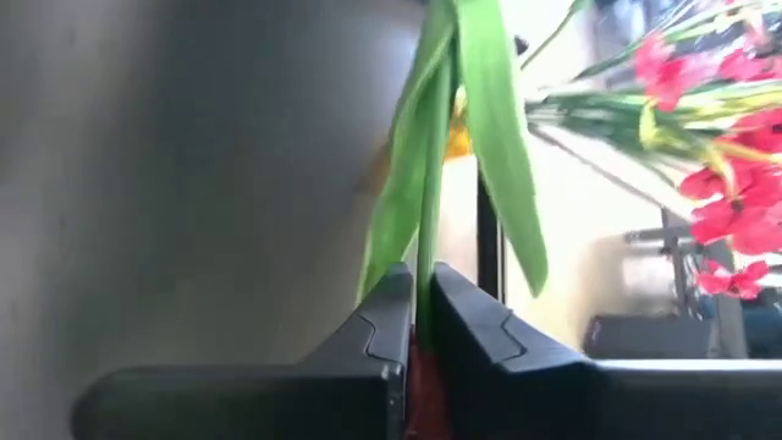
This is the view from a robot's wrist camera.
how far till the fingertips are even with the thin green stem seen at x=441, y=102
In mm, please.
17 millimetres
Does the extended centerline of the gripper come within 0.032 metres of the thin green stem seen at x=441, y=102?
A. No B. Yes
A.
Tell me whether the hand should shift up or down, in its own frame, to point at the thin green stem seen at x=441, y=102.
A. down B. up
B.
